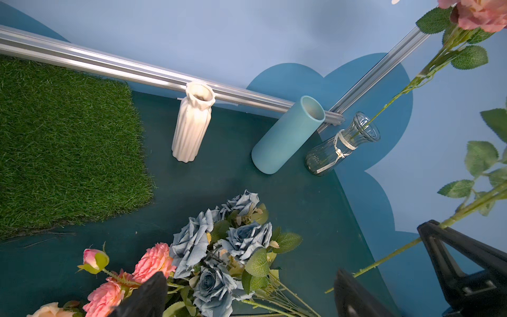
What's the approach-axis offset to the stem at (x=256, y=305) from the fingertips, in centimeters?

14.1 centimeters.

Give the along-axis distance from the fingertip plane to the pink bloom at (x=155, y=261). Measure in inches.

4.7 inches.

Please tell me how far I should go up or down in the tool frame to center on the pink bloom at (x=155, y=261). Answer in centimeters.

Down 14.4 centimeters.

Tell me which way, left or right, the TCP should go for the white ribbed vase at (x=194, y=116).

Left.

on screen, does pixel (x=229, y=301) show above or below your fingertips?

Below.

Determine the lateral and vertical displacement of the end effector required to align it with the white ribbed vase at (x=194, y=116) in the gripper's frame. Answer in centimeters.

Left 9.6 centimeters; up 3.0 centimeters.

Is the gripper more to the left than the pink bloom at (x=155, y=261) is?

No.

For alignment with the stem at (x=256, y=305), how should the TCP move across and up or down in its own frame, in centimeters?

Right 1.3 centimeters; down 29.4 centimeters.

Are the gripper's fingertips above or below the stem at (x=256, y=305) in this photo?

Above.

